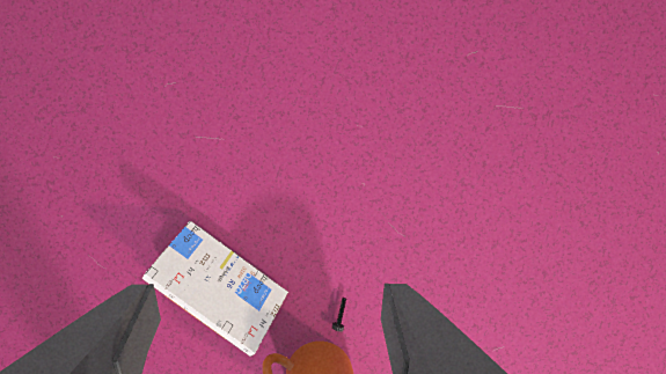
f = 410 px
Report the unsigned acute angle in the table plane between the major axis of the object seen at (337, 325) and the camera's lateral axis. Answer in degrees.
Around 77°.
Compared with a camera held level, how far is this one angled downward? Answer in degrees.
Around 82°.
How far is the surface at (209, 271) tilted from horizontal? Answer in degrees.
Around 43°.
